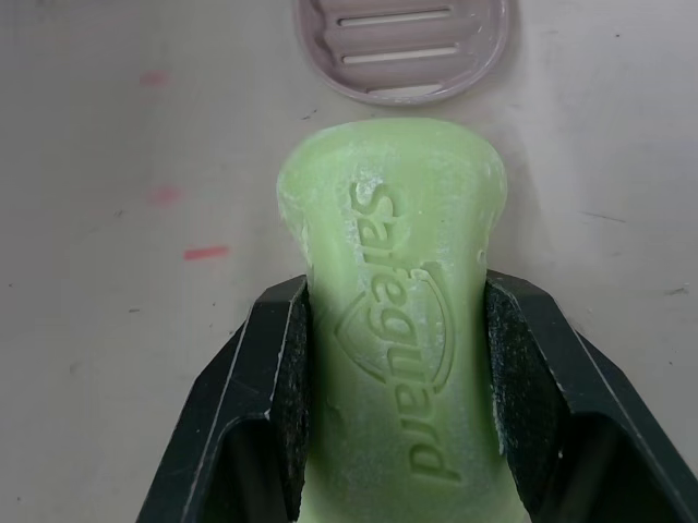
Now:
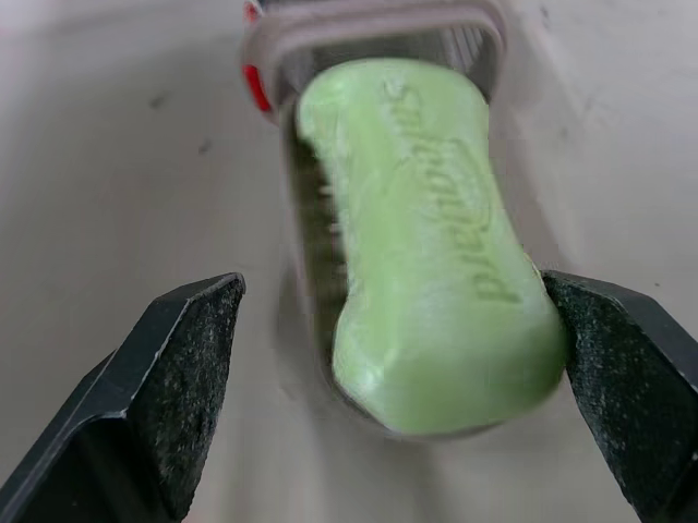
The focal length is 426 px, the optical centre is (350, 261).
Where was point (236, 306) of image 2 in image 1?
on the gripper
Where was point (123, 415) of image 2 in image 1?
on the gripper
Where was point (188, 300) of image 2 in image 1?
on the gripper
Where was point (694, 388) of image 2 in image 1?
on the gripper
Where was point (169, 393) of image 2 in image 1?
on the gripper
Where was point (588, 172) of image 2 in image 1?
out of view
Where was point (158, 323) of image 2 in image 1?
on the gripper
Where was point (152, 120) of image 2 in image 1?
out of view
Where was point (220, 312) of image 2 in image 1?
on the gripper
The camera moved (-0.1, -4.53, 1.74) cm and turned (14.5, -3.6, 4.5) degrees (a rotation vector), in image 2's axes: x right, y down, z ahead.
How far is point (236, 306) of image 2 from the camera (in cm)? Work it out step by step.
Same point in image 1: it moves with the camera, so can't triangulate
Estimated depth: about 9.6 cm
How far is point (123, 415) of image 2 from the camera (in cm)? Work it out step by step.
Same point in image 1: it moves with the camera, so can't triangulate
Estimated depth: about 5.5 cm
